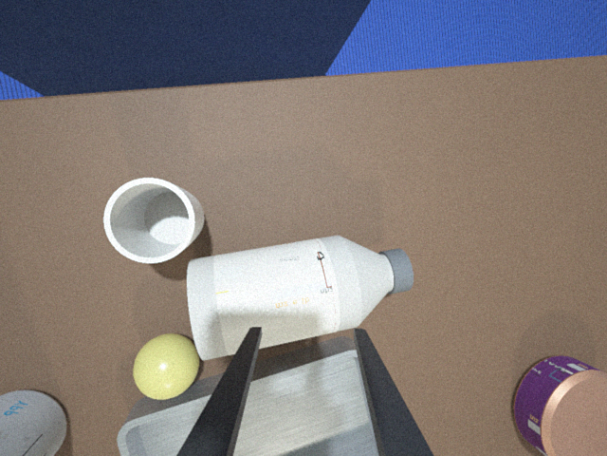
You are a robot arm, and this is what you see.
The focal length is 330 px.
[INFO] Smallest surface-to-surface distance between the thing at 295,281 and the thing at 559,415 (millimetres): 155 millimeters
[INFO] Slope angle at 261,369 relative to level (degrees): 90 deg
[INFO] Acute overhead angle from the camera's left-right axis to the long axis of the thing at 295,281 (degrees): 8 deg
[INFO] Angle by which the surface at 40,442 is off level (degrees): 90 deg
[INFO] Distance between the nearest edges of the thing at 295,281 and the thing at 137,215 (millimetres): 8 millimeters
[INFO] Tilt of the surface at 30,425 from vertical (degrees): 0 deg
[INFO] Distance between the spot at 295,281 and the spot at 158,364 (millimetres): 98 millimeters
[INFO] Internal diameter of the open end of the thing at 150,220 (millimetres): 39 millimeters
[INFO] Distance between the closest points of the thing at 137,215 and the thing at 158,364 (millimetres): 55 millimeters
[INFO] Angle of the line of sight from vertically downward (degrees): 11 deg
